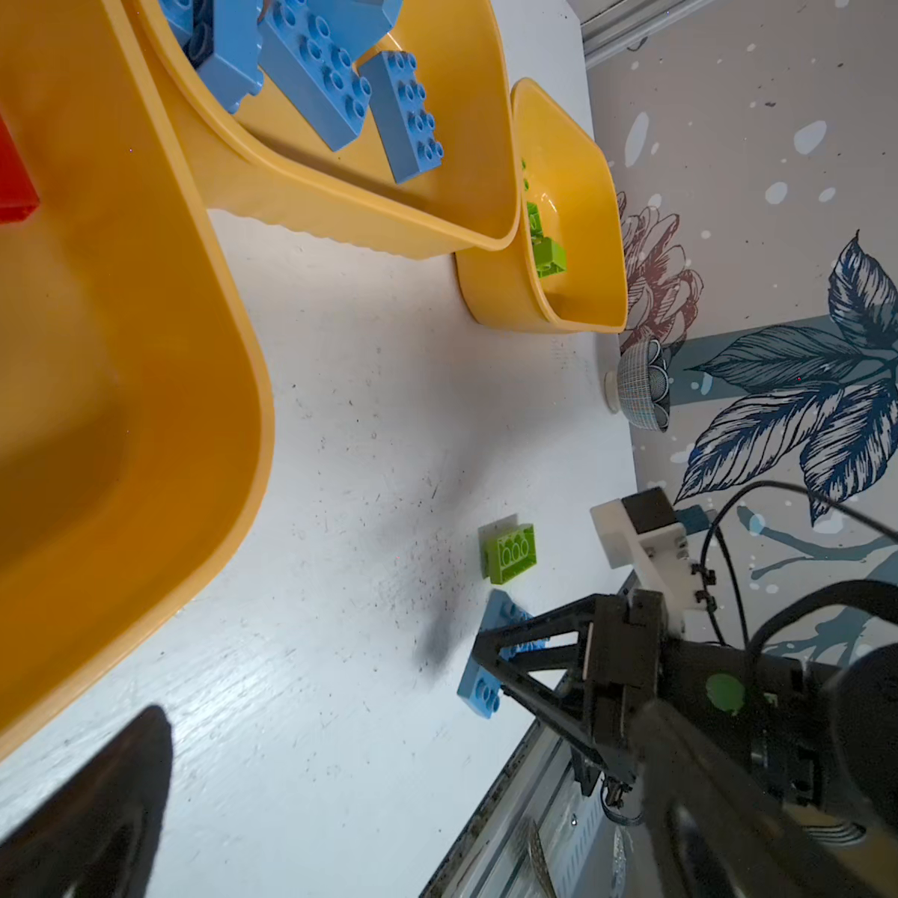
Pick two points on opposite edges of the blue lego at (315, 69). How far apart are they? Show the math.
Actual size ≈ 3.7 cm
Opposite edges: (284, 95), (341, 48)
Apparent size = √((341 - 284)² + (95 - 48)²) = 74 px
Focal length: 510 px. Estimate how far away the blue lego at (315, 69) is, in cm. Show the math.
Depth = focal length × actual size / apparent size = 510 × 3.7 / 74 = 25.5 cm
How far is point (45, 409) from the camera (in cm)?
16.4
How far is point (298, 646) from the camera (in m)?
0.24
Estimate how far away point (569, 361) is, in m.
0.56
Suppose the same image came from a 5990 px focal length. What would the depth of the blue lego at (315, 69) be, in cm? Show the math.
Depth = focal length × actual size / apparent size = 5990 × 3.7 / 74 = 299.5 cm
